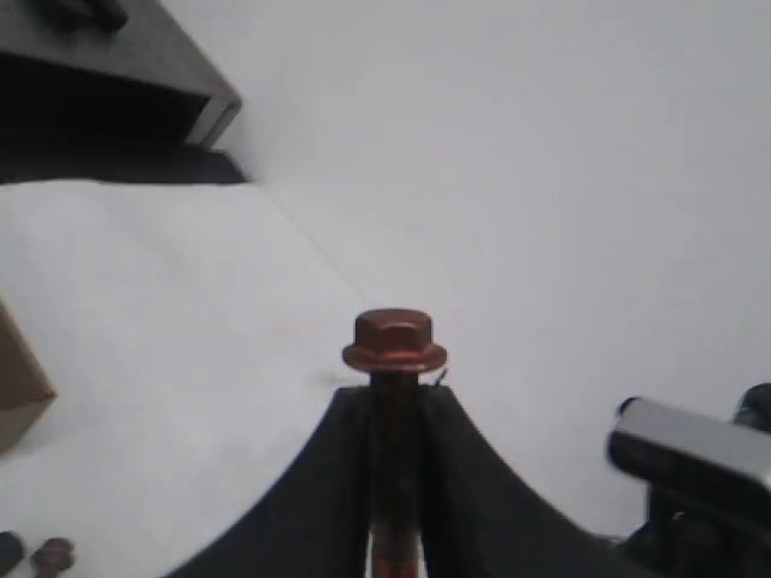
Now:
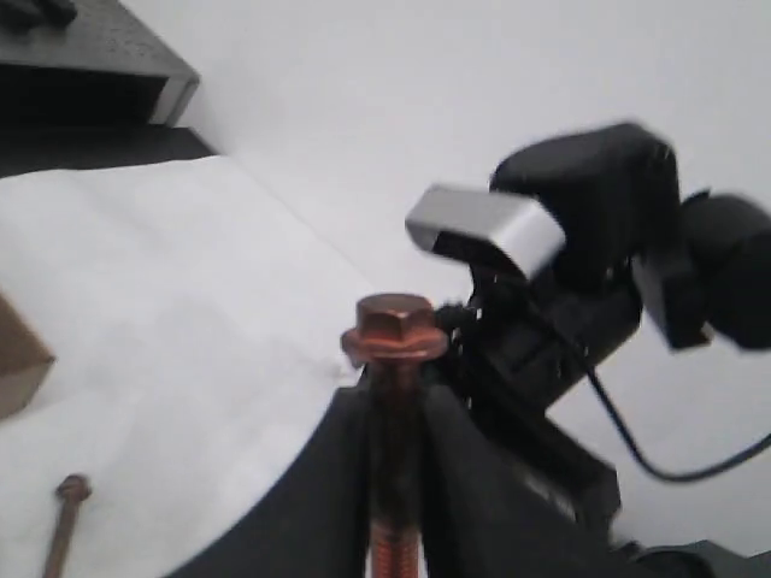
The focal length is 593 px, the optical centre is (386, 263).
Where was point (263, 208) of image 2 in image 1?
[290, 243]
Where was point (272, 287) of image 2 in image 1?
[293, 329]
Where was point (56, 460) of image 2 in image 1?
[37, 517]
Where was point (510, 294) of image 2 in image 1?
moved
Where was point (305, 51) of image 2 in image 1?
[357, 86]
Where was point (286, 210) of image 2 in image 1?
[313, 247]
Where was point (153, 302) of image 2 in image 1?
[167, 335]
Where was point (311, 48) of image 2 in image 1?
[364, 85]
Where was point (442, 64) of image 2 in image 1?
[503, 116]
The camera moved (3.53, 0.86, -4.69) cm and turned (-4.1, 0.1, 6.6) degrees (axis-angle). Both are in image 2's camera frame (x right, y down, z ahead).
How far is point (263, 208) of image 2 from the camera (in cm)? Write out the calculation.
In image 1: (290, 243)
Lens distortion: small
Without the rotation = (290, 243) rotated by (4.1, -0.1, -6.6) degrees = (284, 212)
Disparity in x = 284 - 263 = 21 px
Pixels from centre = 284 - 386 = -102 px
Depth = (focal length × move right - pixels from centre × move ahead) / disparity = (593 × 3.53 - (-102) × (-4.69)) / 21 = (2093.29 - 478.38) / 21 = 1614.91 / 21 = 76.9 cm
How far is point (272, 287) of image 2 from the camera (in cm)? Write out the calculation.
In image 1: (293, 329)
Lens distortion: small
Without the rotation = (293, 329) rotated by (4.1, -0.1, -6.6) degrees = (298, 297)
Disparity in x = 298 - 272 = 26 px
Pixels from centre = 298 - 386 = -88 px
Depth = (focal length × move right - pixels from centre × move ahead) / disparity = (593 × 3.53 - (-88) × (-4.69)) / 26 = (2093.29 - 412.72) / 26 = 1680.57 / 26 = 64.6 cm
